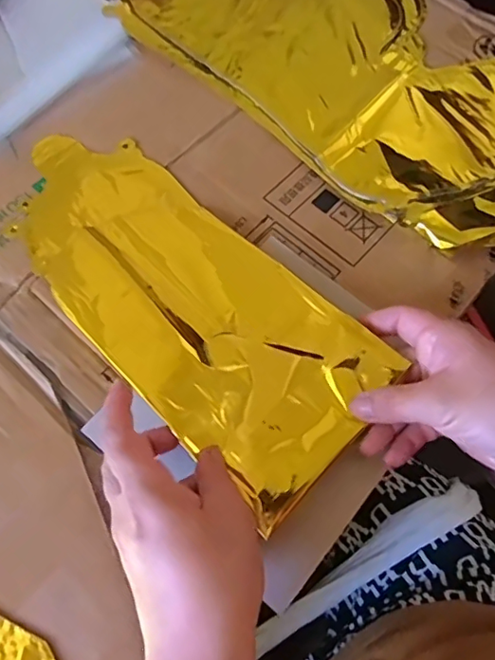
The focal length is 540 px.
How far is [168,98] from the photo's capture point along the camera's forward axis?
461 mm

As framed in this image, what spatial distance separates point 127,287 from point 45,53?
27.0 centimetres

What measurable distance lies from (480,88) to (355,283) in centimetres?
23.4

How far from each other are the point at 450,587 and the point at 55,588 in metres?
0.33

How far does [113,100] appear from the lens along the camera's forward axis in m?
0.47

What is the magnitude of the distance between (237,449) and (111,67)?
36.5 cm

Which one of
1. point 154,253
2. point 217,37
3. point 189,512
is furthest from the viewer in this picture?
point 217,37

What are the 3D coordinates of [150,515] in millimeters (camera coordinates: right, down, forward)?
(-46, 87, 252)

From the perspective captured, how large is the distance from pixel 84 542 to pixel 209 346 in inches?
5.53

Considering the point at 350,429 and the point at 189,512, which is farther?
the point at 350,429

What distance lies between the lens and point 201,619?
230 millimetres

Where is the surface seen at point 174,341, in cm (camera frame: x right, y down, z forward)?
(-4.8, 0.8, 35.8)

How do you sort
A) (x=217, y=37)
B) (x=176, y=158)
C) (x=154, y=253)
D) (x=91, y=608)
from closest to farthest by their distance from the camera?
(x=91, y=608), (x=154, y=253), (x=176, y=158), (x=217, y=37)

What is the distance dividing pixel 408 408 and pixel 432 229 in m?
0.16

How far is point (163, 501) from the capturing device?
25.5cm

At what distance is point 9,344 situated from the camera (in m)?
0.37

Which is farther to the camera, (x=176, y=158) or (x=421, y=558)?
(x=421, y=558)

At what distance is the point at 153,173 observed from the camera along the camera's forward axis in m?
0.42

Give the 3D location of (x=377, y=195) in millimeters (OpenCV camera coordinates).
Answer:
(100, -102, 410)

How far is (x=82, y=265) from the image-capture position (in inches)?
15.03

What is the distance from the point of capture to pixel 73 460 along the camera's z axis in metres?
0.34

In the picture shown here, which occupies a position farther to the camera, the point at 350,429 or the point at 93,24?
the point at 93,24

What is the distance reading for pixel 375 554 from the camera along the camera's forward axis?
508 mm
